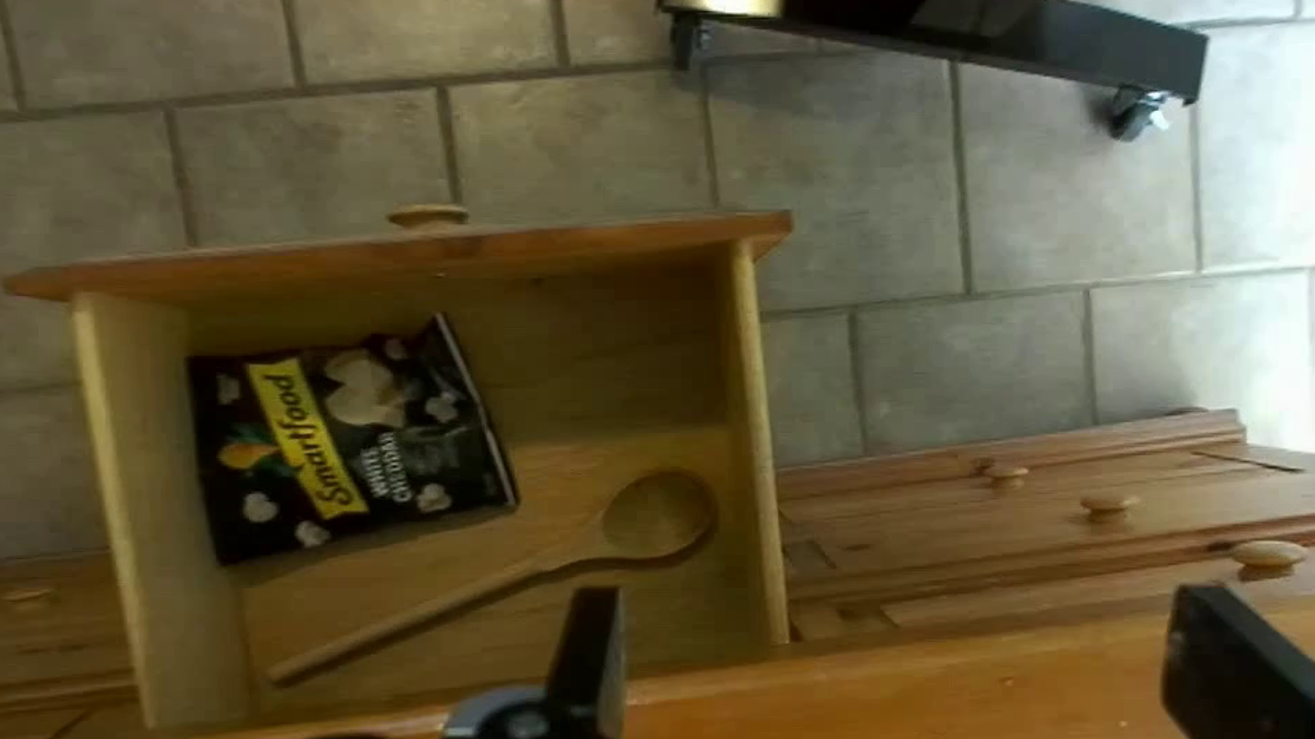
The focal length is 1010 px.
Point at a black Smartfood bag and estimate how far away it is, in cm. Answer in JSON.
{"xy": [349, 449], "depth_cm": 59.6}
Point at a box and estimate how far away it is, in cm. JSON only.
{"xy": [601, 313], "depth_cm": 63.1}
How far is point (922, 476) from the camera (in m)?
1.120
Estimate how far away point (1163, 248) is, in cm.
126.0
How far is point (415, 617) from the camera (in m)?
0.646
